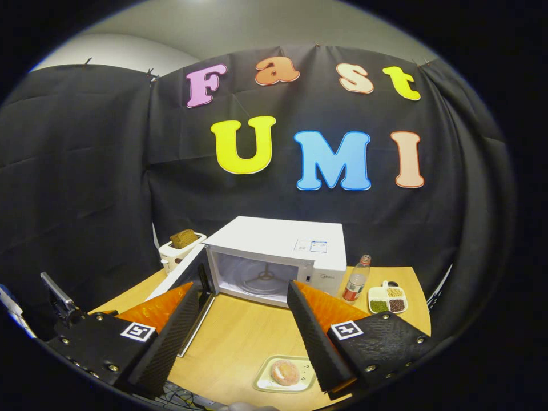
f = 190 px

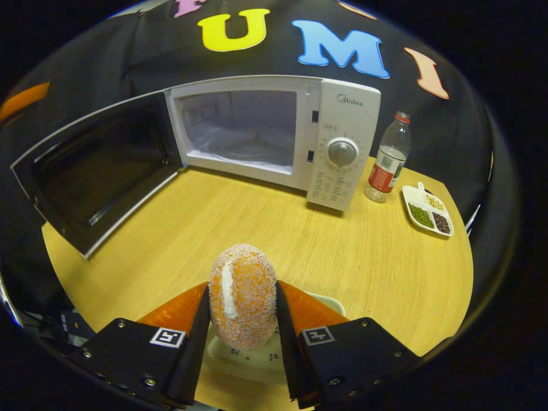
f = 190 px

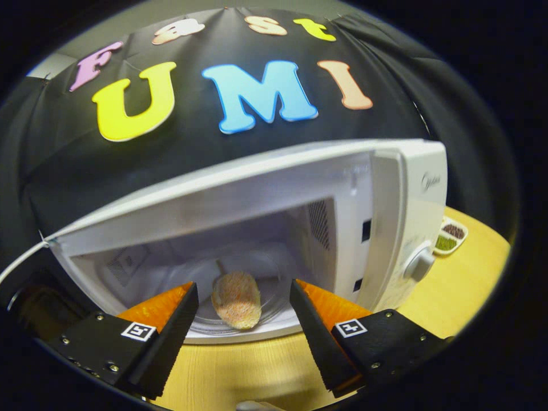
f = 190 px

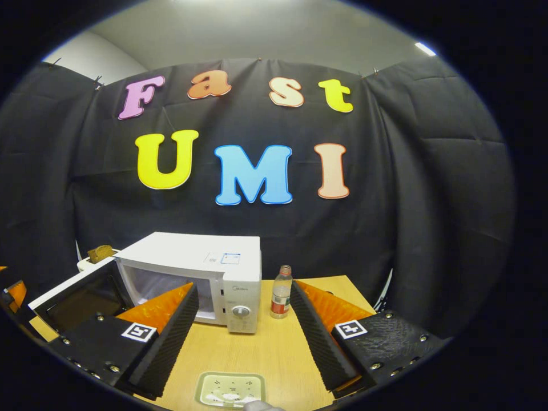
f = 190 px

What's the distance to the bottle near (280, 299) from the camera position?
45.5 centimeters
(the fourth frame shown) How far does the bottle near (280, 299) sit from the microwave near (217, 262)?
22.0 centimeters
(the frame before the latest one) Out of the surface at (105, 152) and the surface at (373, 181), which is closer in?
the surface at (373, 181)
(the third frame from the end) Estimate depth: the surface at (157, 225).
28.8 centimeters
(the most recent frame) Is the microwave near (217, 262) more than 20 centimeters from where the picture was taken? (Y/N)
Y
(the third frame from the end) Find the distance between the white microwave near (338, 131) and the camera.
22.6 centimeters
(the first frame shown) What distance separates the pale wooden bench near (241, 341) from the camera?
36.7 centimeters
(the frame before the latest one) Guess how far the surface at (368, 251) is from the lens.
15.7 centimeters
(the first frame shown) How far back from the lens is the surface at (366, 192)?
75.9 centimeters
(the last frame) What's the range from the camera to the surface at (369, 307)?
48.1 centimeters
